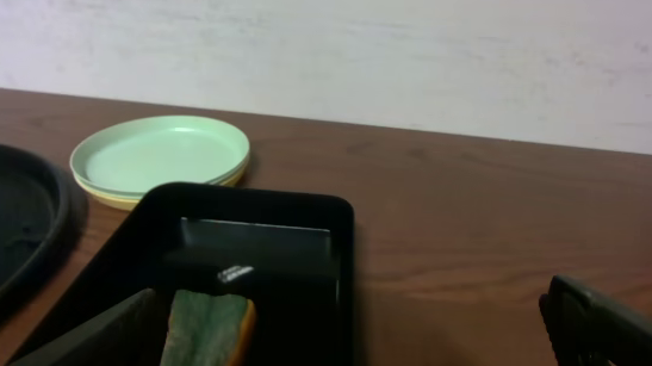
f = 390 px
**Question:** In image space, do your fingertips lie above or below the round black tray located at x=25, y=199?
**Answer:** below

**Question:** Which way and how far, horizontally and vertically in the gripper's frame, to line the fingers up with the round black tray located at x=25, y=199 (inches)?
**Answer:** 12.2 inches left and 4.2 inches down

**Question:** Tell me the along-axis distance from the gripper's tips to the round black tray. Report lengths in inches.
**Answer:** 10.0 inches

